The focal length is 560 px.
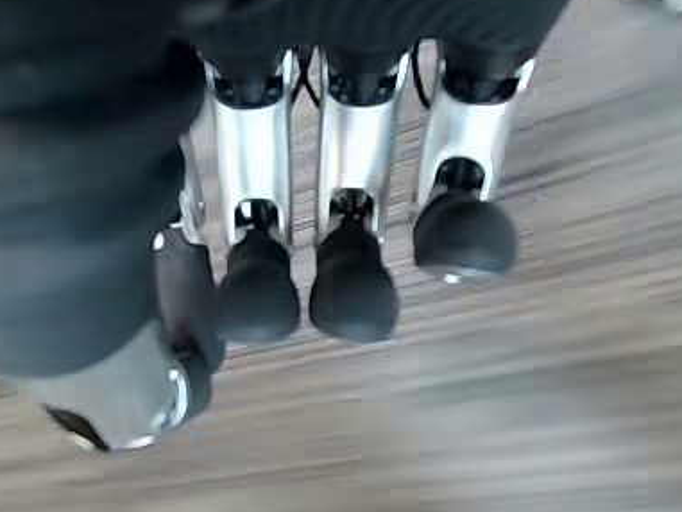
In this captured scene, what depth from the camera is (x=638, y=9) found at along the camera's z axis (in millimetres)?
514

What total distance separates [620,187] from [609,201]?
0.014 meters

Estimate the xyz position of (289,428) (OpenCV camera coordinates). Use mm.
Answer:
(-57, 192, 609)

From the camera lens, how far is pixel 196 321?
165 mm

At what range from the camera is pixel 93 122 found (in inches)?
2.69

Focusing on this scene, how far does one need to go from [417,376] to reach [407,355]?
0.024m

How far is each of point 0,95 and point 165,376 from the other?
90 mm

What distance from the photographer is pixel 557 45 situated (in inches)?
20.96

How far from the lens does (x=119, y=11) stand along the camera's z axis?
2.46 inches

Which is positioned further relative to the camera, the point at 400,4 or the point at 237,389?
the point at 237,389

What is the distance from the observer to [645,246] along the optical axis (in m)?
0.513

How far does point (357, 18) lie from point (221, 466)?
24.84 inches

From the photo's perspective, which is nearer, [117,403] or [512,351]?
[117,403]

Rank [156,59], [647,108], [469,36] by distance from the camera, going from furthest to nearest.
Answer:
1. [647,108]
2. [469,36]
3. [156,59]

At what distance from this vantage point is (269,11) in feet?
0.276

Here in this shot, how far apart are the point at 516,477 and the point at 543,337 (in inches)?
5.38

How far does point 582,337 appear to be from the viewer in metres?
0.527

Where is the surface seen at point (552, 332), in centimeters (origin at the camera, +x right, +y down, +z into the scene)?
(18.9, 7.1, 53.4)

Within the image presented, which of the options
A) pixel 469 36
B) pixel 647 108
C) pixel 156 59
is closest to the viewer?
pixel 156 59

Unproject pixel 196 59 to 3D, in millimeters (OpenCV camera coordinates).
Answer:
(-20, -26, 78)

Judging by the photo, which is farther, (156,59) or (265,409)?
(265,409)

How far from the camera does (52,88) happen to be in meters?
0.063
